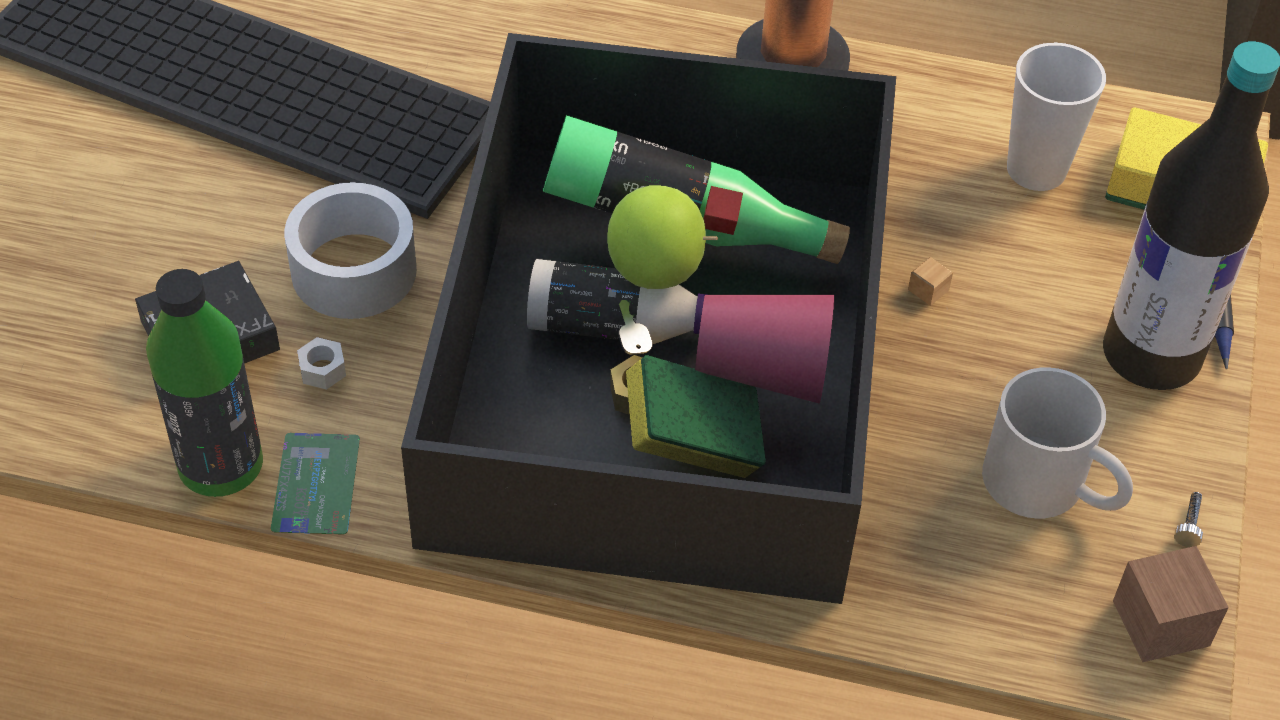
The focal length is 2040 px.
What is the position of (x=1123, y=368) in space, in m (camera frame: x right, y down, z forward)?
(0.361, 0.006, 1.523)

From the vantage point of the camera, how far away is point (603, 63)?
1.573 metres

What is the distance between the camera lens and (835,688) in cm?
223.0

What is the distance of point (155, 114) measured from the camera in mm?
1672

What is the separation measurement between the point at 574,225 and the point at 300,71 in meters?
0.277

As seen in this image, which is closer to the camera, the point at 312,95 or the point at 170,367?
the point at 170,367

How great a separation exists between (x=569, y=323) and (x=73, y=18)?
544 mm

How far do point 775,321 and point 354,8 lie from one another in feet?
1.831

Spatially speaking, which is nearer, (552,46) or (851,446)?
(851,446)

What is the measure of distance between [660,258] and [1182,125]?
0.478m

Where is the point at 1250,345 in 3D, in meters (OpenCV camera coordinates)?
(0.465, -0.011, 1.552)

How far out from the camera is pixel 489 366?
1516mm

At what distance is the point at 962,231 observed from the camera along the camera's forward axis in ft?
5.306

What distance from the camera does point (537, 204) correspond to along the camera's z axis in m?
1.620

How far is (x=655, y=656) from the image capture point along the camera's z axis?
88.54 inches

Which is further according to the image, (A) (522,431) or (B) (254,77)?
(B) (254,77)

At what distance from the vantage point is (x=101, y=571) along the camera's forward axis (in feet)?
7.543
